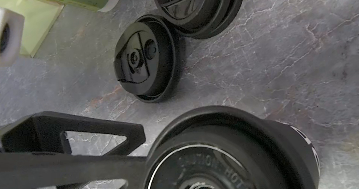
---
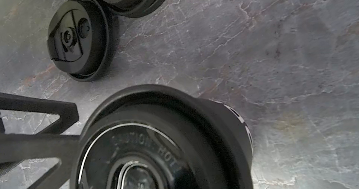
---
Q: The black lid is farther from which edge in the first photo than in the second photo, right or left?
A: left
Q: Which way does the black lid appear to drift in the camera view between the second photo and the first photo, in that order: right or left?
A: right
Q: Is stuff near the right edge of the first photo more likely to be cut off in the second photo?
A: no
